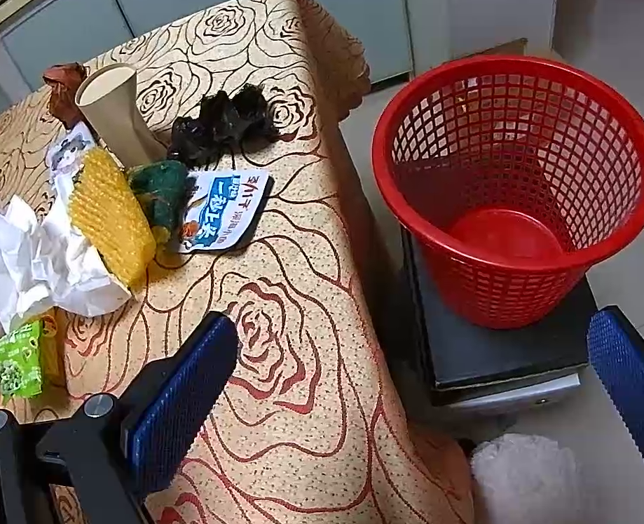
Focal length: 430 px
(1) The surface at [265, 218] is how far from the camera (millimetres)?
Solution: That's 277 mm.
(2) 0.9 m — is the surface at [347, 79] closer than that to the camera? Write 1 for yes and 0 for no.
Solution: 1
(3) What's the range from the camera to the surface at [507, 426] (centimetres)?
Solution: Somewhere near 74.8 cm.
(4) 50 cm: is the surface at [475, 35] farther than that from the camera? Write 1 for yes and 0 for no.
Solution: 1
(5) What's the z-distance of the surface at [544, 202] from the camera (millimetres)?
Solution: Maybe 400 mm.
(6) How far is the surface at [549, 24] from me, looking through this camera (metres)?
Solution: 0.887 m from the camera.
